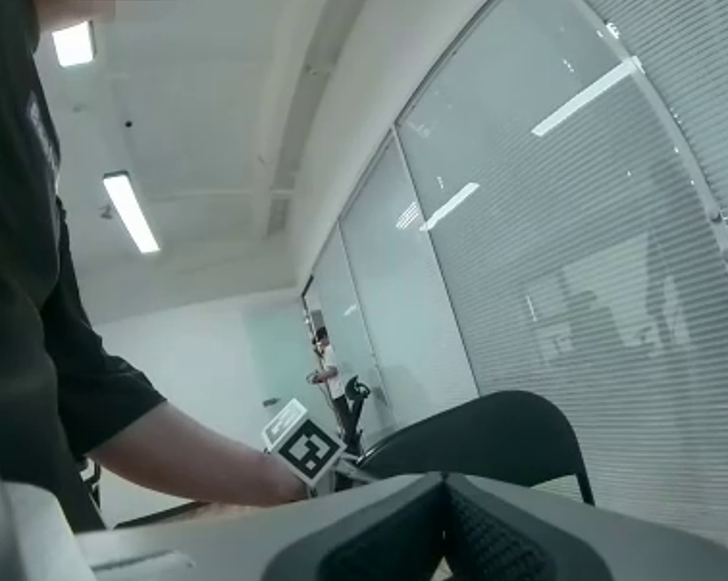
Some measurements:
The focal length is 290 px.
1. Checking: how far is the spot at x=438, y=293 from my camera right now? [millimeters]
1527 millimeters
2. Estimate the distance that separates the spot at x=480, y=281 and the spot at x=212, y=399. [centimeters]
387.5 centimeters
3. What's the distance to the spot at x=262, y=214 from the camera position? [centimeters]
405.3 centimeters
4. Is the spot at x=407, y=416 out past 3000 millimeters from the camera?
nope
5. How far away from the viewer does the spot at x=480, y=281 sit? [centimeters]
122.9 centimeters
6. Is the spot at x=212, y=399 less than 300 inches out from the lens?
yep
